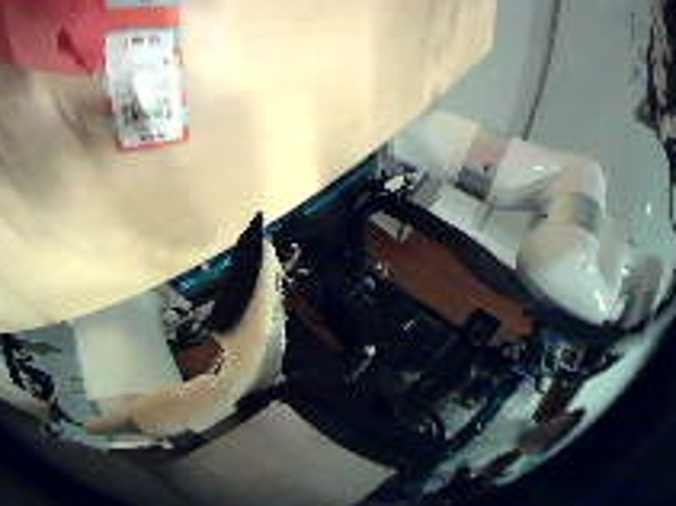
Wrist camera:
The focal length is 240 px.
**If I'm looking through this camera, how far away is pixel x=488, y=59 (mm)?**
723mm

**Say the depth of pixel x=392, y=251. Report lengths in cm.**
169.9cm

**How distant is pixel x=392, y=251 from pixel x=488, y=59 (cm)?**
123.5cm

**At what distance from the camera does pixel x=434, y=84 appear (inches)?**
10.5in

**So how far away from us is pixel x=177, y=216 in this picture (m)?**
0.146m

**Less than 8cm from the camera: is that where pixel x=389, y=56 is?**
no

